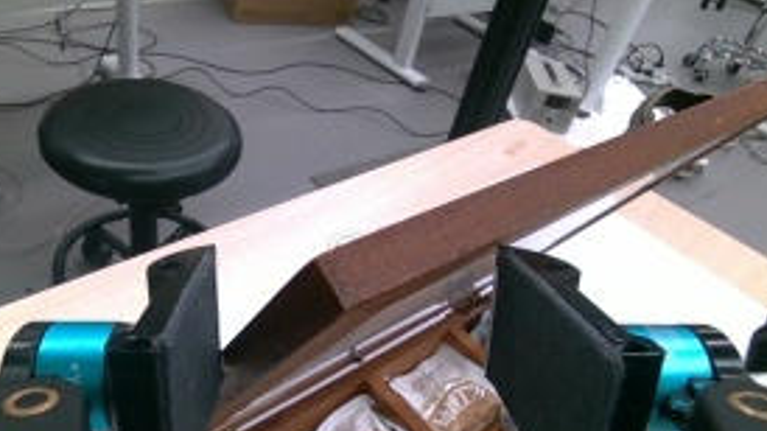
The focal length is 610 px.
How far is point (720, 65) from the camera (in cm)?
255.2
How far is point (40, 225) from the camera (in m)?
1.384
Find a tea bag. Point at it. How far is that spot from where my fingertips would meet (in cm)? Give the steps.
Where the fingertips would meet: pixel (356, 298), depth ≈ 11.2 cm
Tea bag: pixel (449, 390), depth ≈ 30.3 cm
Ahead = object depth - fingertip depth = 30.3 - 11.2 = 19.1 cm
Right of the fingertips ≈ 6.3 cm
Down from the fingertips ≈ 4.9 cm
Total distance = √(ahead² + right² + down²) = √(19.1² + 6.3² + 4.9²) = 20.7 cm
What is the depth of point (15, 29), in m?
2.037
